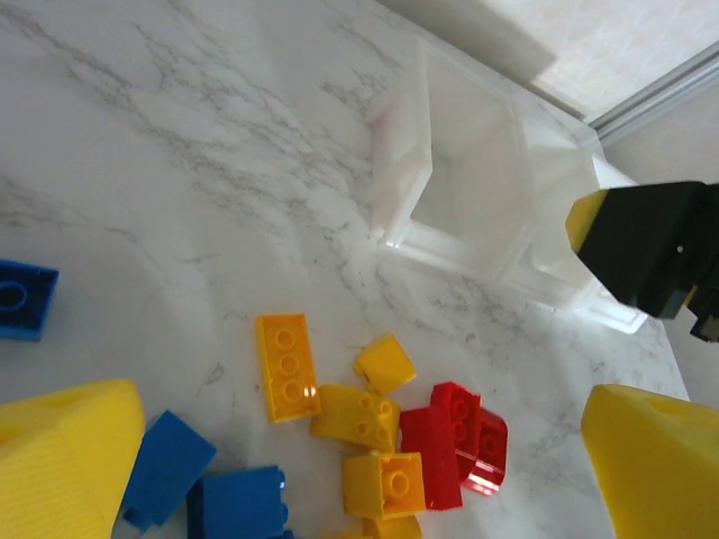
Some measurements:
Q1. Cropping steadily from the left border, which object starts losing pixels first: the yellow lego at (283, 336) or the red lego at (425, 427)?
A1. the yellow lego

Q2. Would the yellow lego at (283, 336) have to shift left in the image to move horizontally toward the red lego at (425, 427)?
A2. no

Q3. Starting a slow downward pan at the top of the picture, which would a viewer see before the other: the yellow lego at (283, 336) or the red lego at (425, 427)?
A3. the yellow lego

